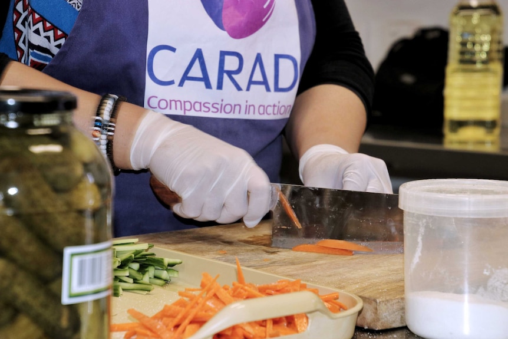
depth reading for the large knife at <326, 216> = 1.081 metres
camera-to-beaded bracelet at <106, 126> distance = 1.041 metres
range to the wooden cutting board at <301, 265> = 1.006 metres
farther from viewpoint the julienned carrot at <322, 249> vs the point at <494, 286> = the julienned carrot at <322, 249>
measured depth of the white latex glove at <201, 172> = 1.037 metres
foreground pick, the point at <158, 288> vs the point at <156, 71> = the point at <158, 288>
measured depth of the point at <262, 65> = 1.220 metres
